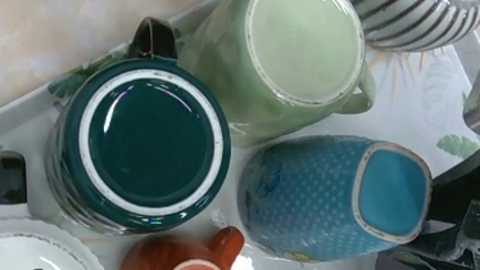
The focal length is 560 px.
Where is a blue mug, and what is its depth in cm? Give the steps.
Position in the image: (334, 194)
Endpoints: (335, 135), (335, 260)
Apparent size = 260 - 135 = 125 px
Real size ~ 7.1 cm
Distance = focal length * real size / apparent size = 560 * 7.1 / 125 = 31.8 cm
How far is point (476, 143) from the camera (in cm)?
45.2
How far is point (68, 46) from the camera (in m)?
0.34
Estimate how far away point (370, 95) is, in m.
0.35
